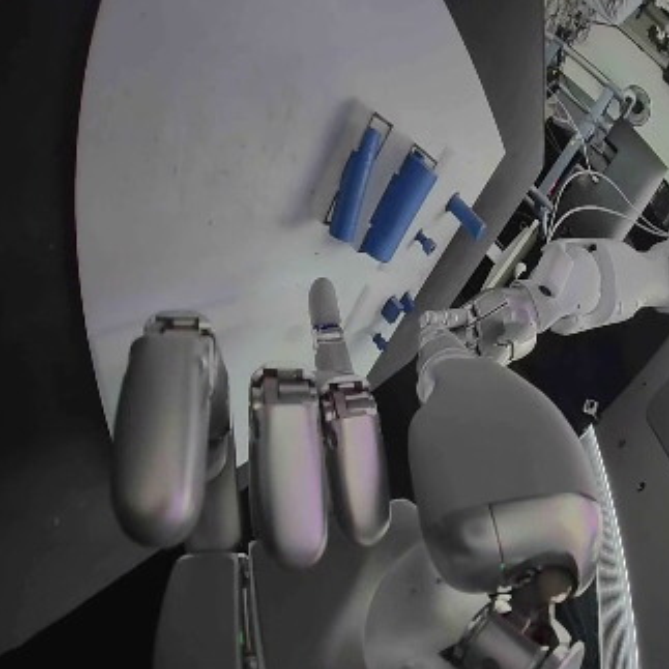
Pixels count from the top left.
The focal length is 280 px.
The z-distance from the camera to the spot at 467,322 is 34.4 centimetres.
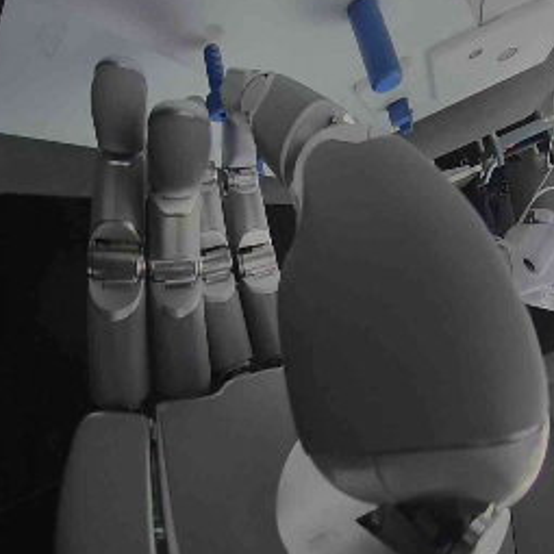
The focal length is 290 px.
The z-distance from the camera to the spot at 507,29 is 14.2 centimetres.
